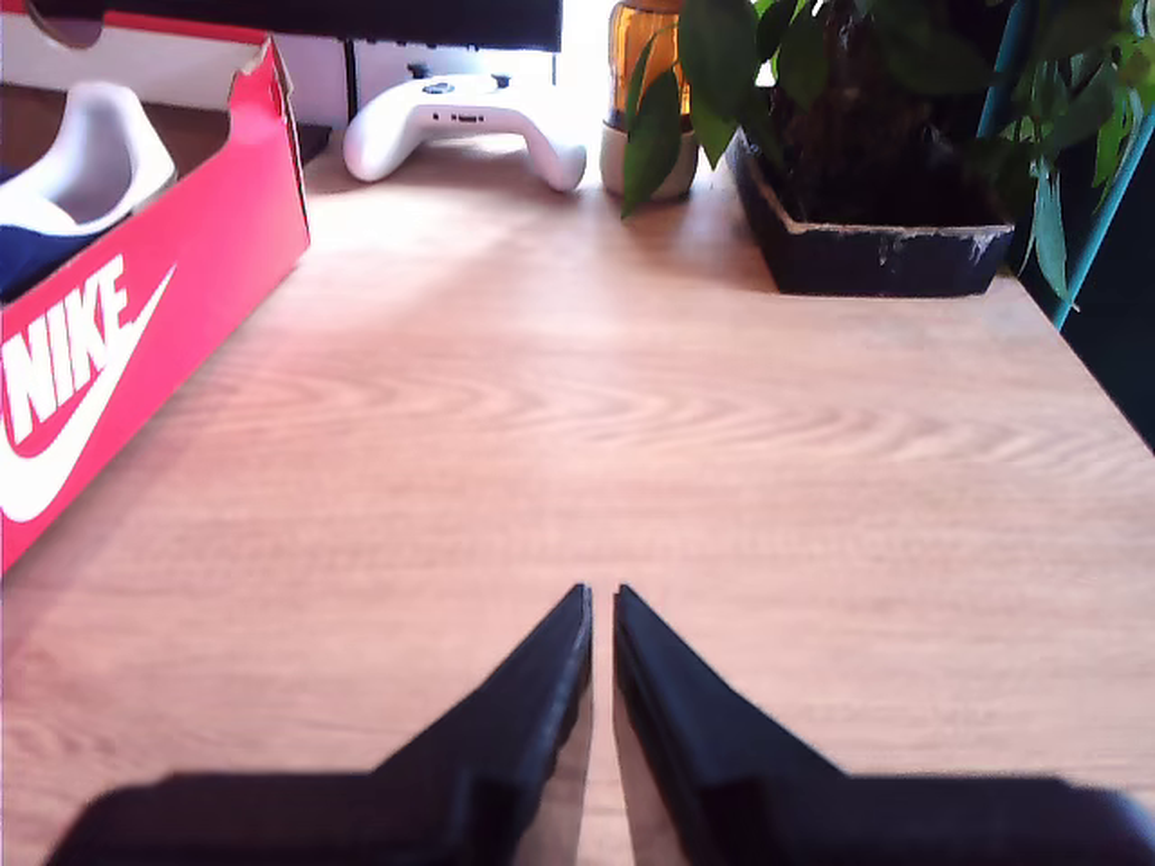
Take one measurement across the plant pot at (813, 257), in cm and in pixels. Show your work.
Physical span: about 14.2 cm
Opposite edges: (744, 206), (992, 279)
Span in the image = sqrt((992 - 744)^2 + (279 - 206)^2) = 259 px
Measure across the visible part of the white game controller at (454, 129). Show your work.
Physical span: about 14.5 cm
Opposite edges: (350, 124), (573, 135)
Span in the image = sqrt((573 - 350)^2 + (135 - 124)^2) = 223 px
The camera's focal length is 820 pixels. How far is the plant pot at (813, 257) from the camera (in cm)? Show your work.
Distance = focal length * physical span / span in the image = 820 * 14.2 / 259 = 45.0 cm
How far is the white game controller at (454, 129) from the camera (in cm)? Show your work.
Distance = focal length * physical span / span in the image = 820 * 14.5 / 223 = 53.3 cm
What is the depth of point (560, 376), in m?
0.383
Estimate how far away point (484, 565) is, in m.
0.294
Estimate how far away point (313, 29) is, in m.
0.413
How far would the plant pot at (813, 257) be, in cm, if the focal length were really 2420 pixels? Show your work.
Distance = focal length * physical span / span in the image = 2420 * 14.2 / 259 = 132.7 cm
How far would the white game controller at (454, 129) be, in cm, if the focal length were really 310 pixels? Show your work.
Distance = focal length * physical span / span in the image = 310 * 14.5 / 223 = 20.2 cm
